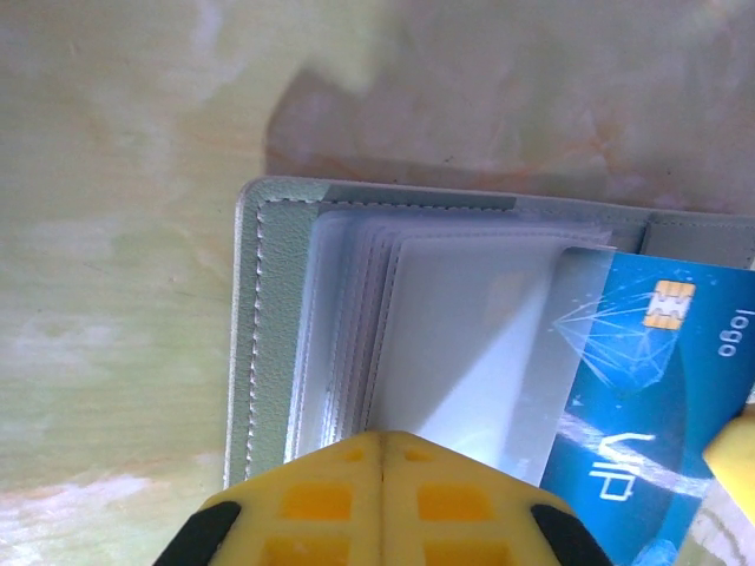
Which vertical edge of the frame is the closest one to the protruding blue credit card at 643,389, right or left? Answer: right
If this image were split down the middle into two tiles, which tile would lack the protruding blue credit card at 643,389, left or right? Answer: left
